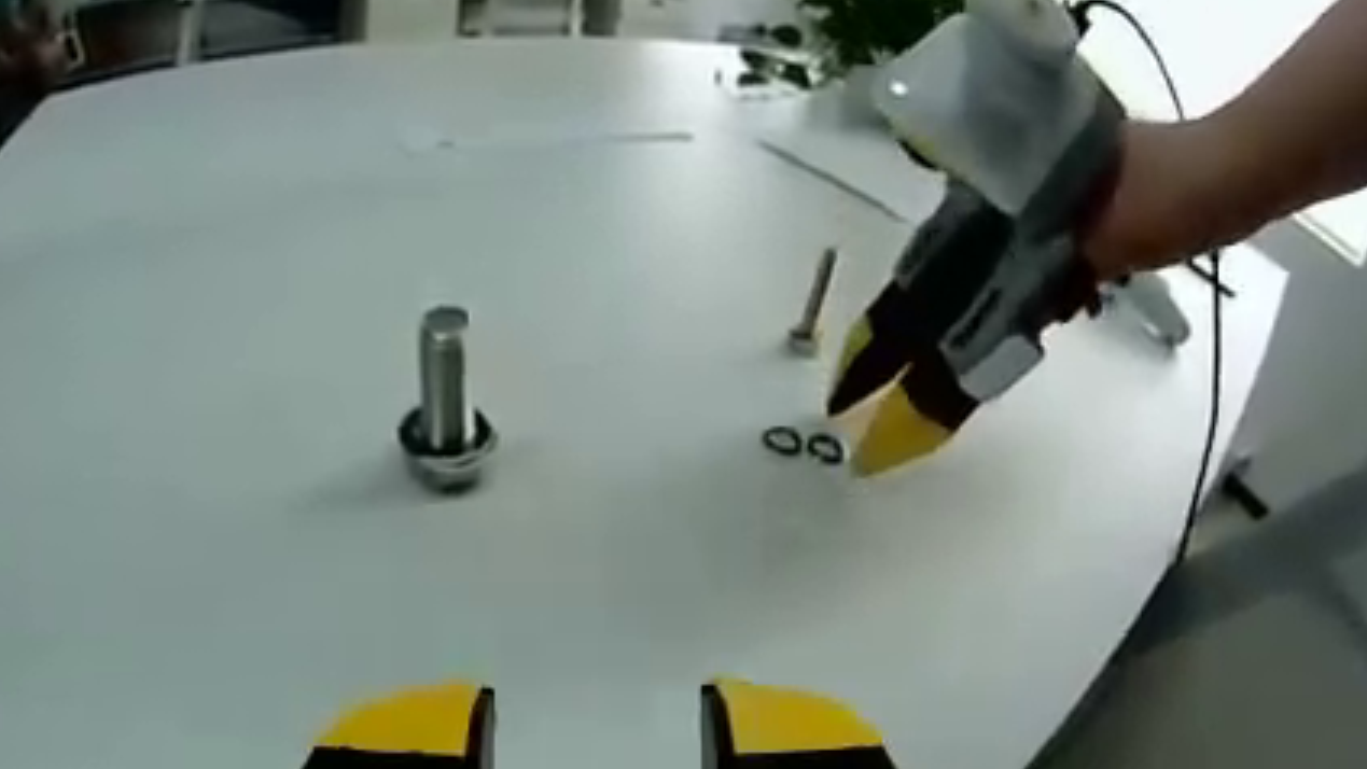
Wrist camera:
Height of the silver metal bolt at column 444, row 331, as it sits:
67 mm.
